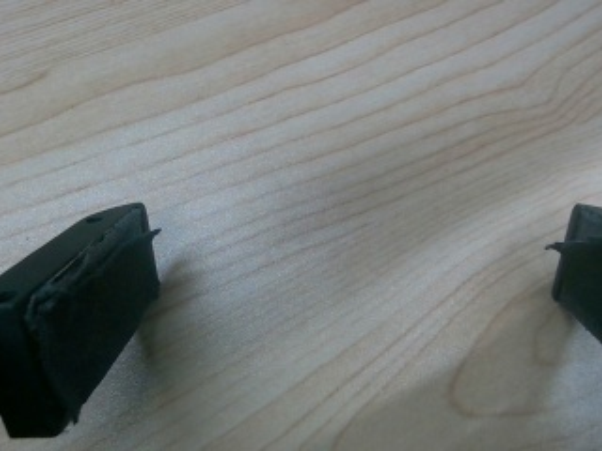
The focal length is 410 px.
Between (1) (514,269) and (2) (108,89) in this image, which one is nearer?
(1) (514,269)

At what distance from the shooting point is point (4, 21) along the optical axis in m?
0.131

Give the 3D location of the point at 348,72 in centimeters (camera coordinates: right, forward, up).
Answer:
(1.5, 12.1, 4.6)

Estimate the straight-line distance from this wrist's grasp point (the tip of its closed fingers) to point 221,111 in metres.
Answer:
0.052

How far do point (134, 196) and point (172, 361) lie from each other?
44 millimetres

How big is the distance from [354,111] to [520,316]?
2.72 inches

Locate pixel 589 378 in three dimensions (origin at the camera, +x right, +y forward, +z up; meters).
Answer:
(0.066, 0.089, -0.035)

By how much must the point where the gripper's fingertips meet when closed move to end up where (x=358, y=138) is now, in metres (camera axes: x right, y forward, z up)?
(0.000, 0.002, 0.026)

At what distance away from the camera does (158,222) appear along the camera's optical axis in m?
0.106

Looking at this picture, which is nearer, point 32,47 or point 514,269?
point 514,269

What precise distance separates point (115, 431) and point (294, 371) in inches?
1.57

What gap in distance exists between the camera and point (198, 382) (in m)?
0.092

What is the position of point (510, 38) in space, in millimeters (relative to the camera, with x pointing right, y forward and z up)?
(66, 125, 59)

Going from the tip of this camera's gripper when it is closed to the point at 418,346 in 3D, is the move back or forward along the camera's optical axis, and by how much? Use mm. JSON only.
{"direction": "back", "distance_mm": 18}

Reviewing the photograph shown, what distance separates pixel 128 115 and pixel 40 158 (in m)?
0.026

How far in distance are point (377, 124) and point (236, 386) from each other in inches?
3.03

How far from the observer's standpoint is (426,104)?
116mm

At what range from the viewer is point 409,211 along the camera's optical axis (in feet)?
0.343

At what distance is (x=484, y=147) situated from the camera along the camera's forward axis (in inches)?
4.35

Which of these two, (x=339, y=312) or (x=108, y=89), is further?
(x=108, y=89)

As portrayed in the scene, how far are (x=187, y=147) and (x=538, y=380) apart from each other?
0.105 metres

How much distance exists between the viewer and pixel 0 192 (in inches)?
4.33

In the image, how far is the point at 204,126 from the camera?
11.5 centimetres

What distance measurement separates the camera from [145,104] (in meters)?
0.119

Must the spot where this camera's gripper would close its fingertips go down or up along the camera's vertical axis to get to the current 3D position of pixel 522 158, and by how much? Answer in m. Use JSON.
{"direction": "up", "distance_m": 0.020}
